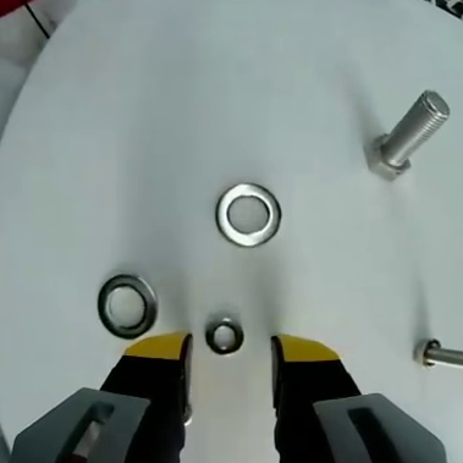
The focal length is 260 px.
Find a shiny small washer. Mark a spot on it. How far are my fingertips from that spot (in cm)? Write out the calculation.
Where the fingertips would meet: at (228, 343), depth ≈ 12.5 cm
Shiny small washer: at (248, 240), depth ≈ 13.2 cm
Ahead = object depth - fingertip depth = 13.2 - 12.5 = 0.7 cm
Right of the fingertips ≈ 1.0 cm
Down from the fingertips ≈ -5.4 cm
Distance = √(ahead² + right² + down²) = √(0.7² + 1.0² + (-5.4)²) = 5.5 cm
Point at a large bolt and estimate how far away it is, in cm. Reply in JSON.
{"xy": [389, 152], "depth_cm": 12.7}
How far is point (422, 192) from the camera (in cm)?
13.7
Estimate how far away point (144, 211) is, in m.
0.139
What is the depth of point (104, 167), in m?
0.148
